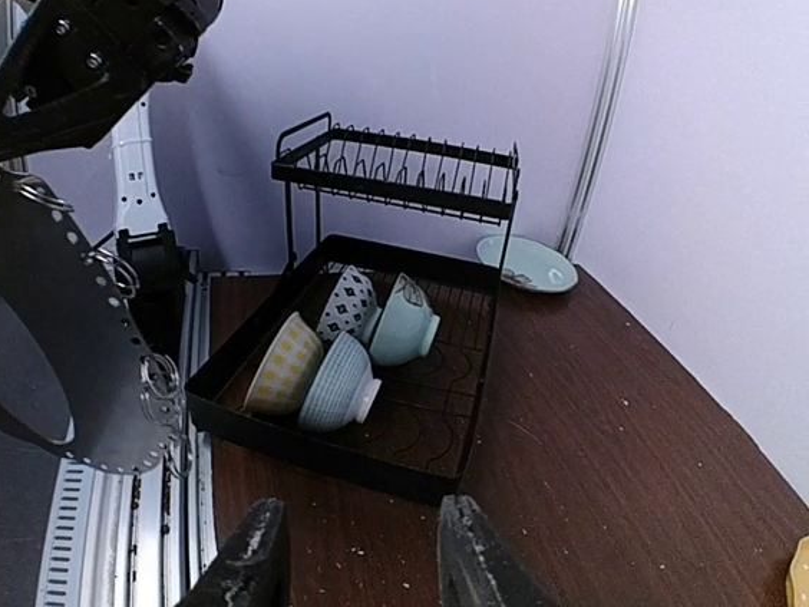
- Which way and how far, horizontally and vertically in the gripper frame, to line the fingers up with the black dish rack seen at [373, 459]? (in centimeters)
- Move the gripper 1.4 centimeters right and 23.3 centimeters down.
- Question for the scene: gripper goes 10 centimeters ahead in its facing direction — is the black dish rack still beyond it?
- Yes
